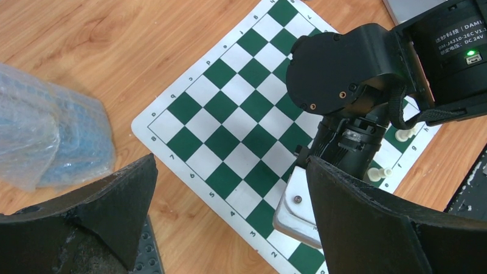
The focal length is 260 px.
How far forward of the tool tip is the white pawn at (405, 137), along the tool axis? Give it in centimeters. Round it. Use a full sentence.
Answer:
The fingertips would draw even with the white pawn at (405, 137) after a forward move of 15cm.
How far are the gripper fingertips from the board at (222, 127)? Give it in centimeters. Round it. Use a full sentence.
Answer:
The separation between the fingertips and the board measures 23cm.
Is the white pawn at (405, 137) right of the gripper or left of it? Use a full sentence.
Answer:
For alignment with the white pawn at (405, 137), the direction of travel is right.
